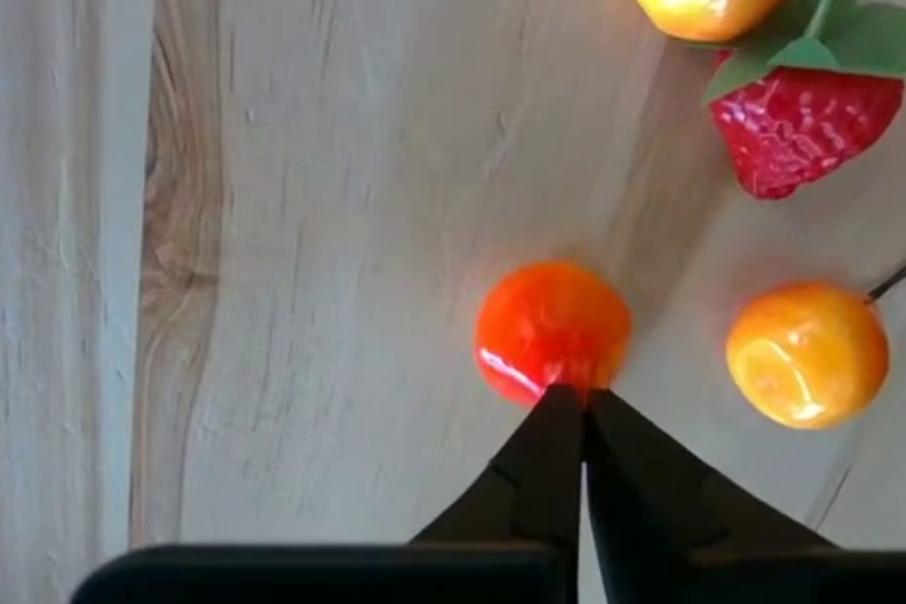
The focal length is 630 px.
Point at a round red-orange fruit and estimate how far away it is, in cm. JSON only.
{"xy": [553, 327], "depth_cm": 11.8}
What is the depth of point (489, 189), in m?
0.129
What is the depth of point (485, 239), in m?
0.133
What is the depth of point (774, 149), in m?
0.111
